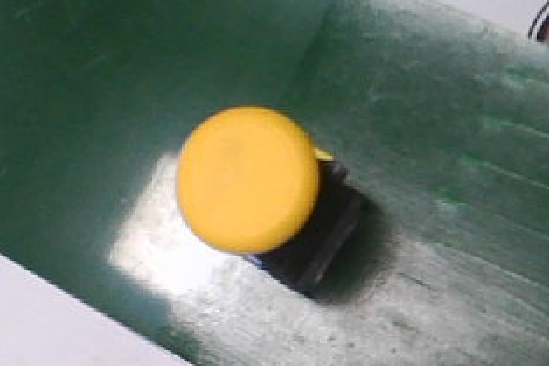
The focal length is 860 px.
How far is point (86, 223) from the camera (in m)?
0.308
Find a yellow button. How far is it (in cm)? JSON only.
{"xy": [249, 174], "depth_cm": 21.1}
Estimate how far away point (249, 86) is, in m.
0.298
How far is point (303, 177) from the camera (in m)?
0.209
